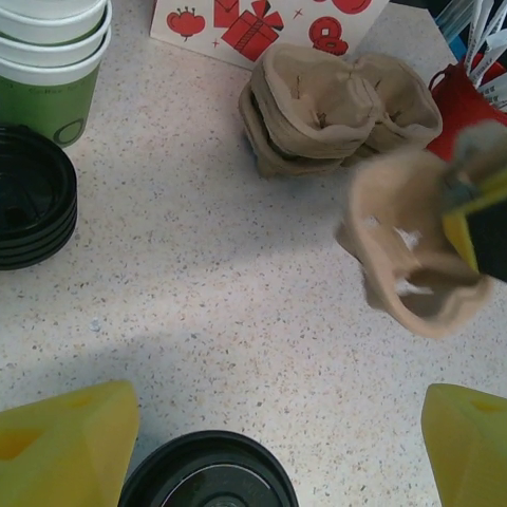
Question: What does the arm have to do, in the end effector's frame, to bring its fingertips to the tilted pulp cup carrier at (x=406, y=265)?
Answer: Right 3.2 inches, down 2.2 inches, forward 6.6 inches.

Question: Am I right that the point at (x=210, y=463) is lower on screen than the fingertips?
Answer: Yes.

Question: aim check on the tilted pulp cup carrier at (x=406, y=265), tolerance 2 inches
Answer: No.

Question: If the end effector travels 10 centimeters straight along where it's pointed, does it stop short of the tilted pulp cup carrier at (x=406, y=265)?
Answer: Yes.

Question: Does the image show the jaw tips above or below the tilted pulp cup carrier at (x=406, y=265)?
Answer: Below.

